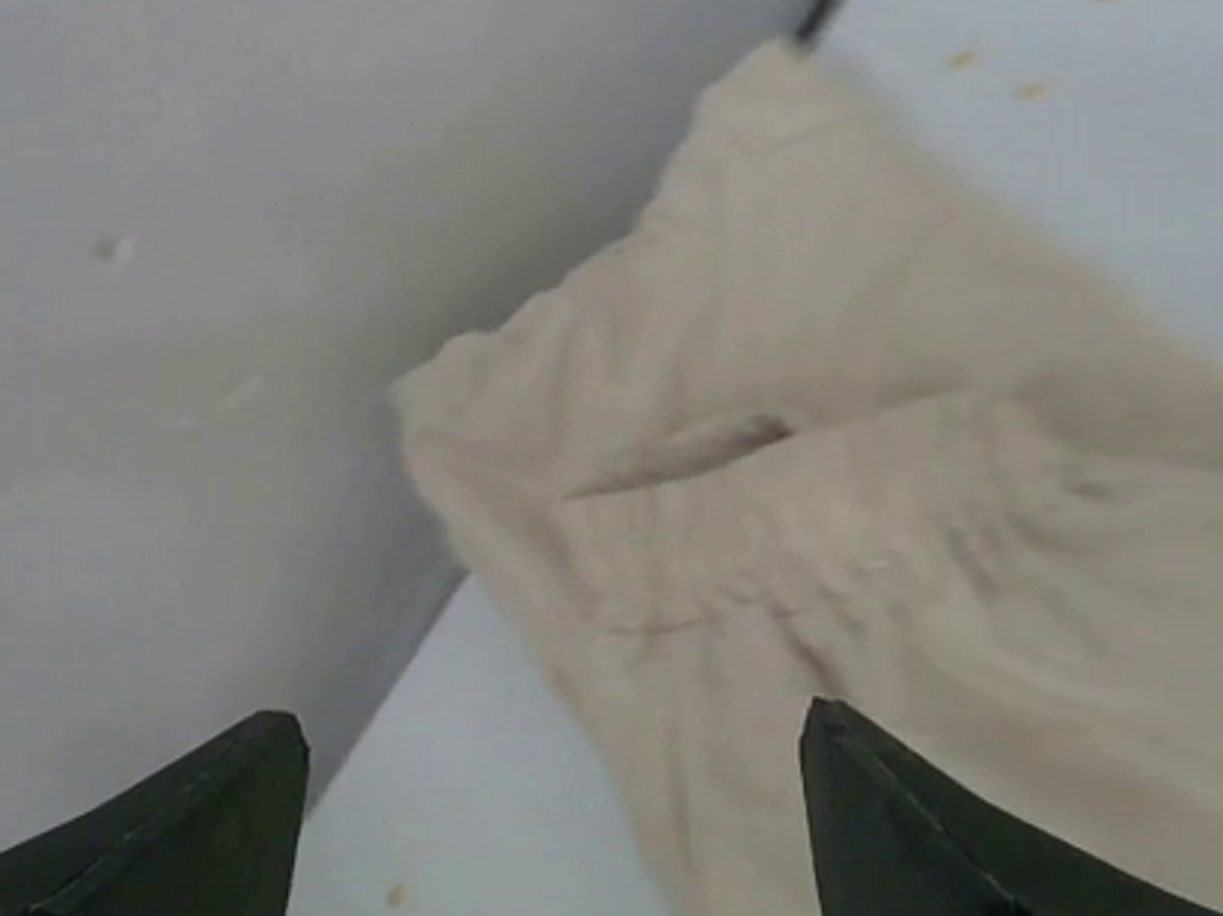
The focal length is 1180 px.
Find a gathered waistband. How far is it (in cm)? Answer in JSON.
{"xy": [825, 530], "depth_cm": 31.4}
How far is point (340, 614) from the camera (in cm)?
51.4
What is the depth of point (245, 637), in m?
0.49
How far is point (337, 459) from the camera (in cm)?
46.9
